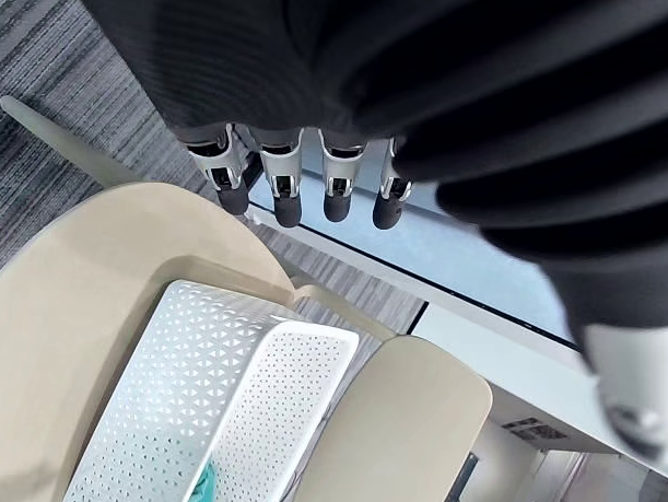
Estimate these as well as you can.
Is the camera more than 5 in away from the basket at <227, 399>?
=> yes
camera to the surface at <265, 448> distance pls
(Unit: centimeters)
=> approximately 47.4 cm
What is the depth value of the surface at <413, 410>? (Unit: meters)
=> approximately 0.463 m
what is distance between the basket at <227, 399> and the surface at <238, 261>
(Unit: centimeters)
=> approximately 14.7 cm
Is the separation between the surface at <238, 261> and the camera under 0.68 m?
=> yes
